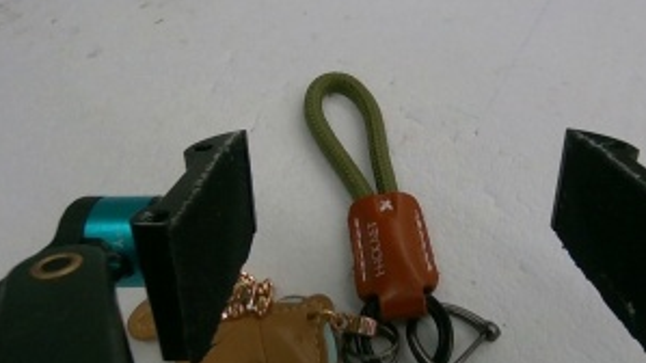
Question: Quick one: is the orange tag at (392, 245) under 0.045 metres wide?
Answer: yes

